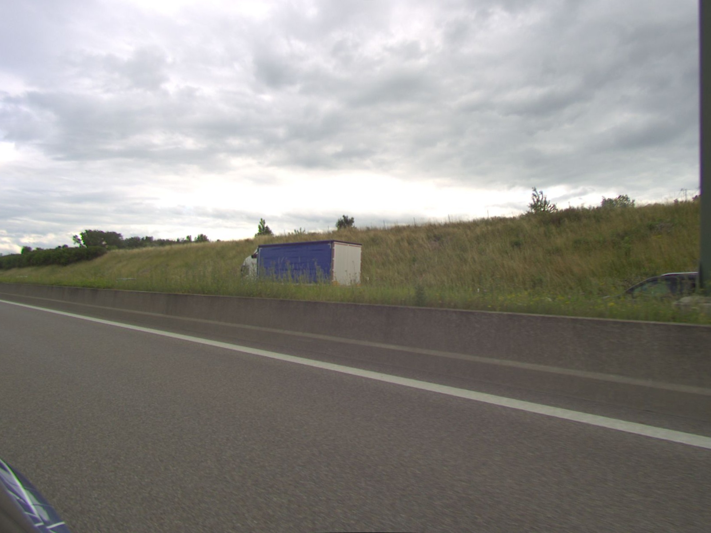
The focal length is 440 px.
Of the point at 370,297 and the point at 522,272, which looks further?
the point at 522,272

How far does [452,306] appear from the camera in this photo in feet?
23.2

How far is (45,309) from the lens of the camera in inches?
767

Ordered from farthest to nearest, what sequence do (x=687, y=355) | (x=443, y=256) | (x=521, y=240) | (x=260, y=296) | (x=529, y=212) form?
(x=529, y=212) > (x=443, y=256) > (x=521, y=240) > (x=260, y=296) > (x=687, y=355)

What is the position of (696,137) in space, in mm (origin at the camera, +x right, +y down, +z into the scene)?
(4796, -1771, 6053)

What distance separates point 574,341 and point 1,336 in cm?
1276

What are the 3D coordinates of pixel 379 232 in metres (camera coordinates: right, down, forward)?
(3.23, -4.31, 57.26)

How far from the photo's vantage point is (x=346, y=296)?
9.16 metres

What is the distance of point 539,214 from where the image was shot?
43.7 metres

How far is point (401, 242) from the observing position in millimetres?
50960

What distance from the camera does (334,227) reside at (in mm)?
75805

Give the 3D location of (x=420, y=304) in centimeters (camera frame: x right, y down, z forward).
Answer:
(106, 59, 717)

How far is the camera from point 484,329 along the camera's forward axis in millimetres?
5883

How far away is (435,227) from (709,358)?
47469 millimetres

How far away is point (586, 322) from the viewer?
506 centimetres

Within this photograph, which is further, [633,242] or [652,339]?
[633,242]

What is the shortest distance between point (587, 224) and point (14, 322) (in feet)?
129

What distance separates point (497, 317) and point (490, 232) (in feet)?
131

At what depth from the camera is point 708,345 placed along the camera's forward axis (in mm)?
4239

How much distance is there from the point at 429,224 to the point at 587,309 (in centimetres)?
4827

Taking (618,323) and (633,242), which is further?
(633,242)

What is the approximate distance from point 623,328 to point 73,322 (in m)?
15.0

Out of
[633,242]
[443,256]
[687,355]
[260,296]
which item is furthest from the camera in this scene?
[443,256]
